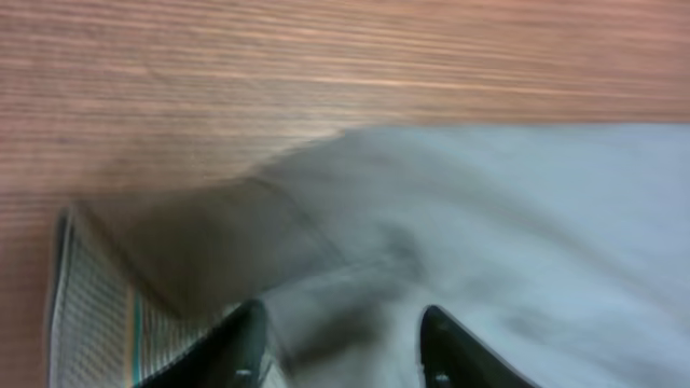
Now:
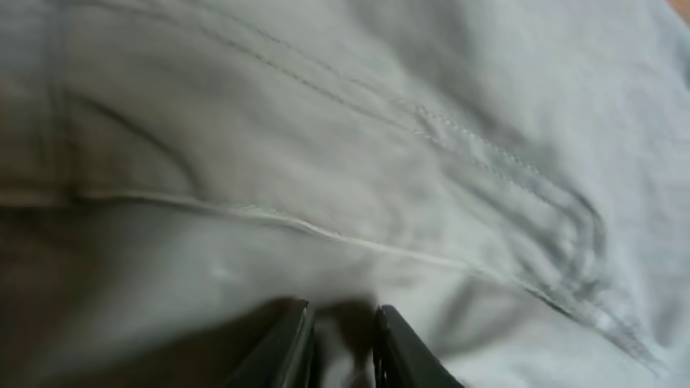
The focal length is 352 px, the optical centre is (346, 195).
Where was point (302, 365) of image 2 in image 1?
on the gripper
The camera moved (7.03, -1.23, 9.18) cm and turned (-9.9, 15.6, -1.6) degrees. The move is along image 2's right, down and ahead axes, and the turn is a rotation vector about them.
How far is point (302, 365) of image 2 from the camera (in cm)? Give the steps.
Match in image 1: it moves with the camera, so can't triangulate
Estimated depth: about 8.1 cm
